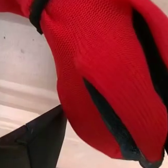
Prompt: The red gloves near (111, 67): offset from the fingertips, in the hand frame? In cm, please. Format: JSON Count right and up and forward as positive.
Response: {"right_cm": -0.4, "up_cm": 3.9, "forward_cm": -3.2}

